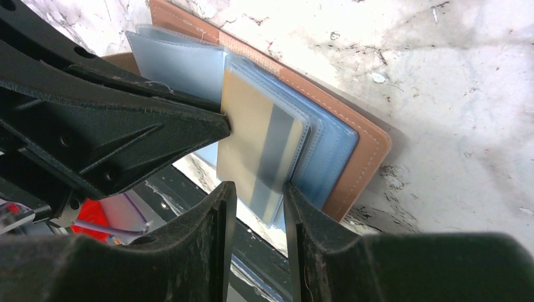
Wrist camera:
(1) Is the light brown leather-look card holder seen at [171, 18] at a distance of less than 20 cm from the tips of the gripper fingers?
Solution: yes
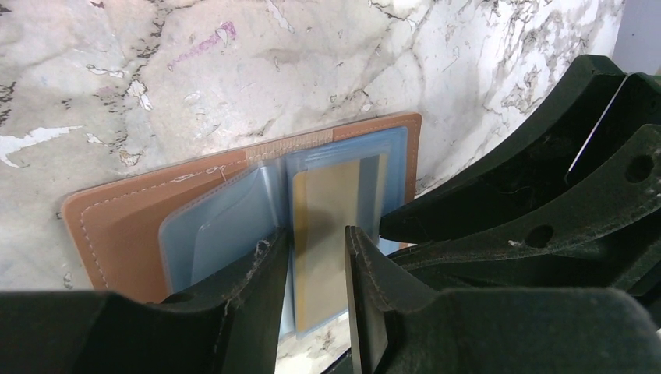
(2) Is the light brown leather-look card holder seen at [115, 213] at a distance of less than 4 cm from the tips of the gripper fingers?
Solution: no
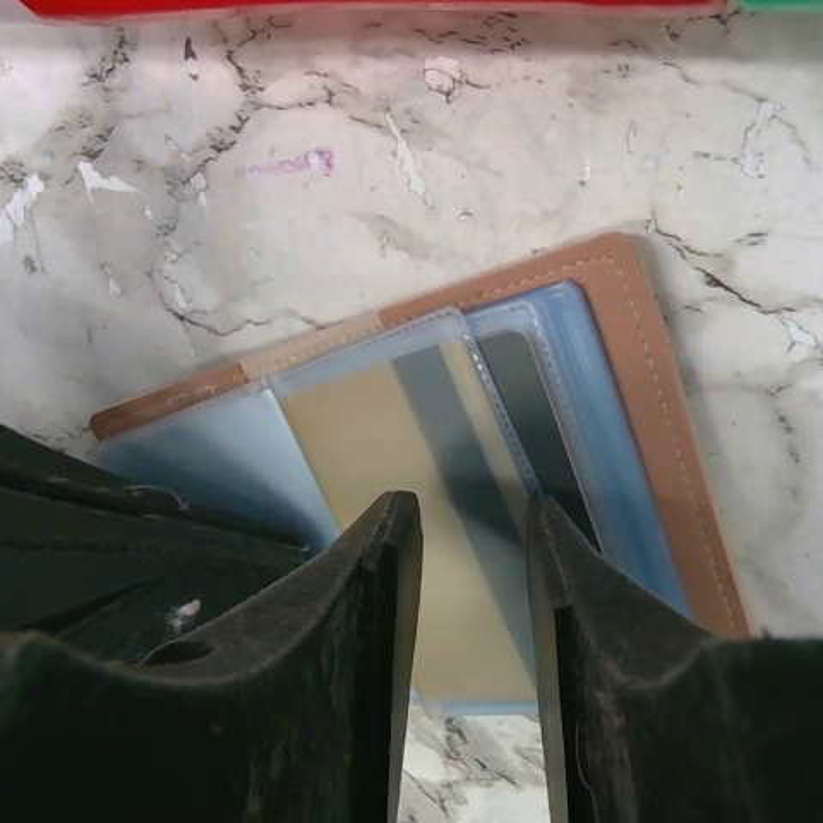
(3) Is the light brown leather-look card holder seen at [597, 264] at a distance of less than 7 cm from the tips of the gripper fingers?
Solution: yes
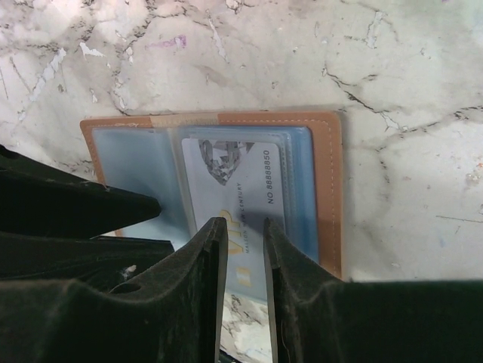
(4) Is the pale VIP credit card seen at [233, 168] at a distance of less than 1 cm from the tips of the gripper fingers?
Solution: no
